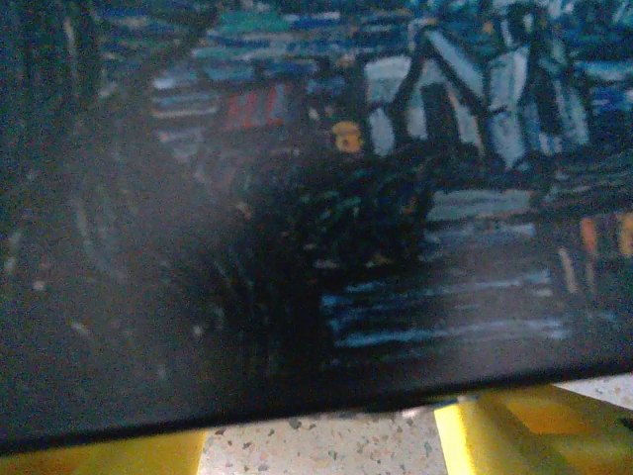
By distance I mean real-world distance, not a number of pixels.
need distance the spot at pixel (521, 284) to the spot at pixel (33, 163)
Approximately 5.1 centimeters.
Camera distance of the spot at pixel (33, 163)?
Estimated at 3.9 centimeters.
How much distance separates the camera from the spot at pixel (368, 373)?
Approximately 3.7 centimeters.
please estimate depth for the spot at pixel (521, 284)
3.9 centimeters or so.
